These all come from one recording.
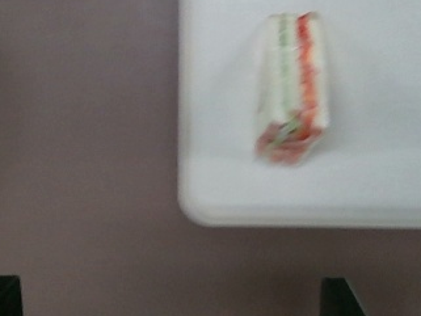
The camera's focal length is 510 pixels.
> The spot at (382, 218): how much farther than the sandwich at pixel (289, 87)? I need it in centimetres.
8.8 cm.
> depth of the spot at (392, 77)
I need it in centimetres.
50.3 cm.
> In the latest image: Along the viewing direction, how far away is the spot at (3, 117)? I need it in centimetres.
52.3 cm.
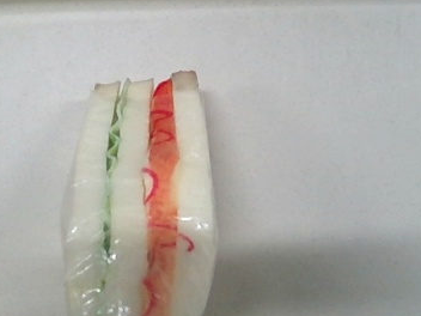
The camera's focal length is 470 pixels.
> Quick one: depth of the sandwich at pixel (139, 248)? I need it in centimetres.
12.9 cm.
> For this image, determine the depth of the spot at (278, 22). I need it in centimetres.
23.6 cm.
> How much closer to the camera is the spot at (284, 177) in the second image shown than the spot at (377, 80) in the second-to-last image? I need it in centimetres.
27.2 cm.
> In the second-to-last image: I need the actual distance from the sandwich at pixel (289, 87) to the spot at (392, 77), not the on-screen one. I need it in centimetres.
13.6 cm.
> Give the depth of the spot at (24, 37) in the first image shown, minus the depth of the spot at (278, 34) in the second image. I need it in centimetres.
27.6 cm.
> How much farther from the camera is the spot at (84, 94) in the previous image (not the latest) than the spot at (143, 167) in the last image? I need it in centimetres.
37.2 cm.
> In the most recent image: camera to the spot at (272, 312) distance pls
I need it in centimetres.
22.7 cm.
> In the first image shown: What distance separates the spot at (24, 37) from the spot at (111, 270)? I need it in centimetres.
25.7 cm.
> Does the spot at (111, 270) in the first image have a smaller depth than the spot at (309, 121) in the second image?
No.
